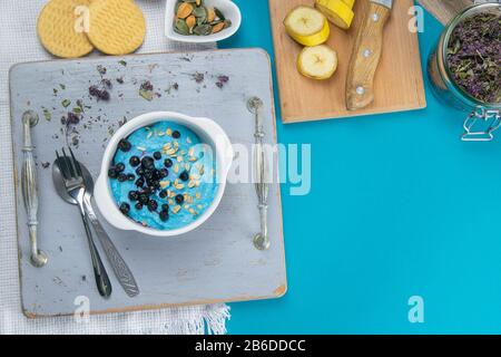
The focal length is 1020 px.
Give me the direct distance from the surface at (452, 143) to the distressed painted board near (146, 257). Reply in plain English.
A string stretched from the surface at (452, 143) to the distressed painted board near (146, 257) would measure 36.0 centimetres.
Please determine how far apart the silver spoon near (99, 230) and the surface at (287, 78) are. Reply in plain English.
The surface at (287, 78) lies at a distance from the silver spoon near (99, 230) of about 25.9 centimetres.
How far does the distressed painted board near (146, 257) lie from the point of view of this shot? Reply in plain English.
Relative to the camera, the distressed painted board near (146, 257) sits at a depth of 102.7 centimetres.
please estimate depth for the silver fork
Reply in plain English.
From where the picture was taken, the silver fork is about 101.0 centimetres away.
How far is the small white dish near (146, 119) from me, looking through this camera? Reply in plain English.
From the lens, the small white dish near (146, 119) is about 96.7 centimetres away.
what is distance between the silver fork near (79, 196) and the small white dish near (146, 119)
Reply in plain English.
The vector from the silver fork near (79, 196) to the small white dish near (146, 119) has a length of 11.1 centimetres.
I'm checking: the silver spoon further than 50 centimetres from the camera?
Yes.
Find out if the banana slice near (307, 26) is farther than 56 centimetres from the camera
Yes.
